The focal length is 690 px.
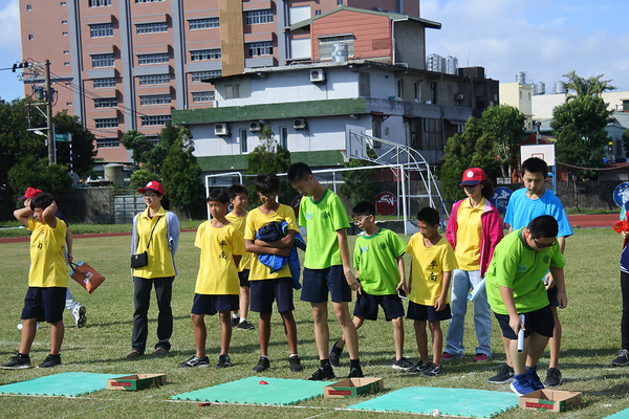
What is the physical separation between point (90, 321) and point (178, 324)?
1.60 meters

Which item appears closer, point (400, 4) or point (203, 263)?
point (203, 263)

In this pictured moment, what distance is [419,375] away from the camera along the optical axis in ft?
22.3

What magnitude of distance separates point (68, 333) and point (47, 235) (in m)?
2.41

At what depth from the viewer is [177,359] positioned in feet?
26.2

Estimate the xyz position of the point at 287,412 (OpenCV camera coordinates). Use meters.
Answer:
(-0.21, 1.62, 5.55)

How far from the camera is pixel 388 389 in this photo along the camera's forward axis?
248 inches

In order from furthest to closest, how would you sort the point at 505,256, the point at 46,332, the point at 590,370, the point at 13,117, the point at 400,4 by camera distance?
the point at 400,4
the point at 13,117
the point at 46,332
the point at 590,370
the point at 505,256

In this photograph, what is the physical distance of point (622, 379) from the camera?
247 inches

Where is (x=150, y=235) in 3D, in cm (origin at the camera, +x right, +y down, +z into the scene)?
(-200, 31, 843)

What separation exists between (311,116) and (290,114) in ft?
4.98

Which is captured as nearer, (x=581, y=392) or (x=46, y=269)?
(x=581, y=392)

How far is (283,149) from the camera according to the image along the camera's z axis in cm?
4684

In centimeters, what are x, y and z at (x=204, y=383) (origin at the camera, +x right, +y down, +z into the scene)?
(-107, 171, 678)

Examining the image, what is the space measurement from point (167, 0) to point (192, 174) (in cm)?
3795

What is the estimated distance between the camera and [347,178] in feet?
132

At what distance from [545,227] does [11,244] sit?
29112 millimetres

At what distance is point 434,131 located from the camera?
5359 centimetres

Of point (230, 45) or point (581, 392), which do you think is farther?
point (230, 45)

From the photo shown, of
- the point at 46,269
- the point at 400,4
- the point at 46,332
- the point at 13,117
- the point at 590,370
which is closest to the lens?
the point at 590,370

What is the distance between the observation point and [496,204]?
27141 millimetres

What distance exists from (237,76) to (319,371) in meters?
47.8

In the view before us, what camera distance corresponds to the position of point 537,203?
6652 mm
